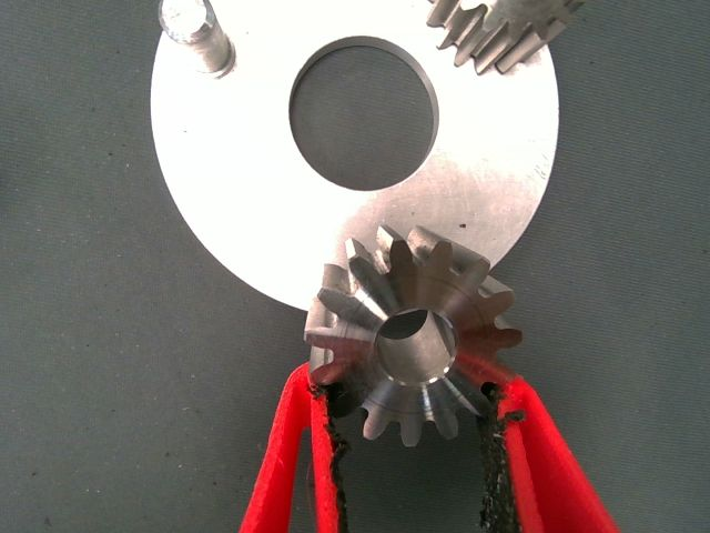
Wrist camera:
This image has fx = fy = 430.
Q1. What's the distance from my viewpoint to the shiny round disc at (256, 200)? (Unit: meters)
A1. 0.140

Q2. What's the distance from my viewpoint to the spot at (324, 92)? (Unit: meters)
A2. 0.145

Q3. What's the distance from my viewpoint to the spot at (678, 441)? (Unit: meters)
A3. 0.172

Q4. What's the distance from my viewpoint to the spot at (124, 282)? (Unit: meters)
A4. 0.142

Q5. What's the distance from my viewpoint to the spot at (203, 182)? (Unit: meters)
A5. 0.138

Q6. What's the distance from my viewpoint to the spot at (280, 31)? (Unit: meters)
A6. 0.135

